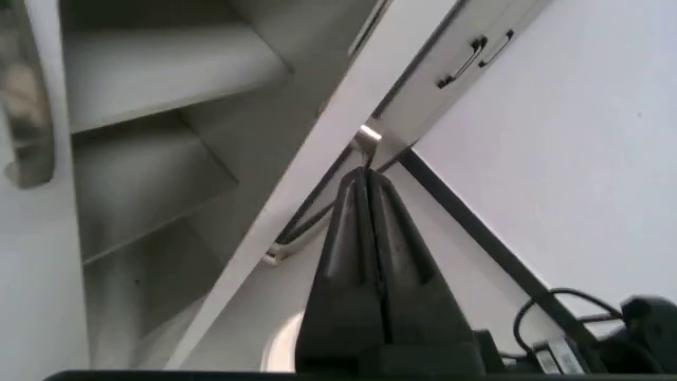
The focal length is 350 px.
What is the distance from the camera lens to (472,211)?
1112 millimetres

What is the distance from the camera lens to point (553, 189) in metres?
1.008

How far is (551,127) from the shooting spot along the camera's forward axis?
3.112ft

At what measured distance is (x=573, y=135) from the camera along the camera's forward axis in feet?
3.063

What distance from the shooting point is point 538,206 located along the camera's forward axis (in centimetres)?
102.3
